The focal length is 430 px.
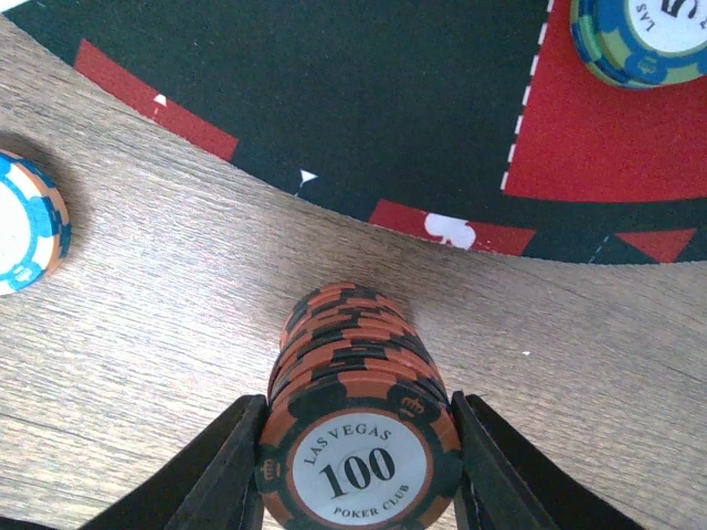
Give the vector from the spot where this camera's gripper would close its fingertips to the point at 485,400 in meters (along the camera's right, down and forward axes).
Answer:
(0.043, 0.010, 0.047)

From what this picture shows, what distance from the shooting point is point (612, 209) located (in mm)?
123

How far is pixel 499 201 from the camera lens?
0.396 ft

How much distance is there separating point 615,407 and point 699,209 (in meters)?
0.069

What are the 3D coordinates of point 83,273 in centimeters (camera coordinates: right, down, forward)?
(-7.9, 0.2, 12.6)

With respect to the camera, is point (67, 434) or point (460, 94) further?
point (67, 434)

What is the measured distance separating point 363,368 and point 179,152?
79mm

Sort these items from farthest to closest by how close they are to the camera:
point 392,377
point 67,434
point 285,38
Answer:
point 67,434 > point 285,38 > point 392,377

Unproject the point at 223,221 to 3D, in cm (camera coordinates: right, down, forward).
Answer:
(-3.6, -1.2, 12.3)

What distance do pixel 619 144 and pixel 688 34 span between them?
2.7 centimetres

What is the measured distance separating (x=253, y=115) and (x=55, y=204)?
58mm

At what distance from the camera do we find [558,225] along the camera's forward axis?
4.86 inches

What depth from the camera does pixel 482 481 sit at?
0.238 ft

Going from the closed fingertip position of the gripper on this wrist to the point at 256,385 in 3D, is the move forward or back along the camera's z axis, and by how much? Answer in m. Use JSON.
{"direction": "forward", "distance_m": 0.043}

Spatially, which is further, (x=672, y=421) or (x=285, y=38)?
(x=672, y=421)

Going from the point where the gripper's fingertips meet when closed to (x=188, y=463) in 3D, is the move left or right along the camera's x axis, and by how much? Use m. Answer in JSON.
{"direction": "left", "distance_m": 0.025}

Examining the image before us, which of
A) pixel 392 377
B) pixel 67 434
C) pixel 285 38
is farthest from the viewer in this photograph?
pixel 67 434

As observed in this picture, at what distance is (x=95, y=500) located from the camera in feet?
0.486

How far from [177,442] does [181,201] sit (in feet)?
0.265

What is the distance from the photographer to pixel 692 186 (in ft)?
0.399

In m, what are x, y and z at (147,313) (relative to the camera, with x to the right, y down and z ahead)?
(-0.062, 0.015, 0.130)

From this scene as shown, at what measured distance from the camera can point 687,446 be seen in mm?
150

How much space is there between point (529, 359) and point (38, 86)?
0.161 meters

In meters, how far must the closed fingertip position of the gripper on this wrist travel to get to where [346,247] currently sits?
0.050

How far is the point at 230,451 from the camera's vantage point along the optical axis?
0.224ft

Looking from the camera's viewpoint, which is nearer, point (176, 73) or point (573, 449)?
point (176, 73)

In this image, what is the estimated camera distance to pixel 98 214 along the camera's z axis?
4.76 inches
